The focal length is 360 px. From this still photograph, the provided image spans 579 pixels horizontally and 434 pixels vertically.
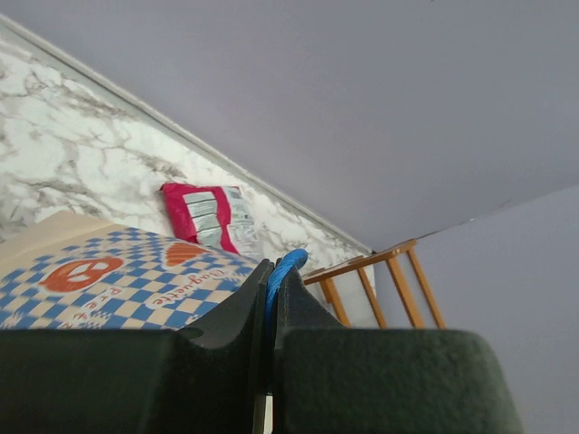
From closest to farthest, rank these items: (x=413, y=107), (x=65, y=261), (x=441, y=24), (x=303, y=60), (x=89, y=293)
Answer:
(x=89, y=293) < (x=65, y=261) < (x=441, y=24) < (x=303, y=60) < (x=413, y=107)

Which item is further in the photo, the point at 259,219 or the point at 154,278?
the point at 259,219

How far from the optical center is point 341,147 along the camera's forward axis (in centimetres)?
77.3

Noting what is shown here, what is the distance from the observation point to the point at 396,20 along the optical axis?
21.17 inches

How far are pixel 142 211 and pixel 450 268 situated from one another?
81.2 centimetres

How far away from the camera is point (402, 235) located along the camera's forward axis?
107.7 cm

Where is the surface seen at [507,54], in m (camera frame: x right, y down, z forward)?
(0.352, -0.274, 0.575)

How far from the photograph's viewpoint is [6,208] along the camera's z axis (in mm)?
460

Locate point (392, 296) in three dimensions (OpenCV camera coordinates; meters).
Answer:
(0.303, 0.227, 1.081)

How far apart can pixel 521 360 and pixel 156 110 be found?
949 mm

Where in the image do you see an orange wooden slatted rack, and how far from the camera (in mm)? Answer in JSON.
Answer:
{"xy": [404, 290], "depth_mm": 561}

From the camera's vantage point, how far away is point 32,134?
51.5cm

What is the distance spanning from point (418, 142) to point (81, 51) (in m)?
0.658

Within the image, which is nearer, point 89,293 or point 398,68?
point 89,293

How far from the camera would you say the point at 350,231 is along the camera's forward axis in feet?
3.493

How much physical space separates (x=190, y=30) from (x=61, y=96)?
23.5cm

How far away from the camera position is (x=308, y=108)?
0.689 metres

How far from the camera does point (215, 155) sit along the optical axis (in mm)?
782

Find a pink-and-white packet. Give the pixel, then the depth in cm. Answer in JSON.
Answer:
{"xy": [206, 215], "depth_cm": 63.6}
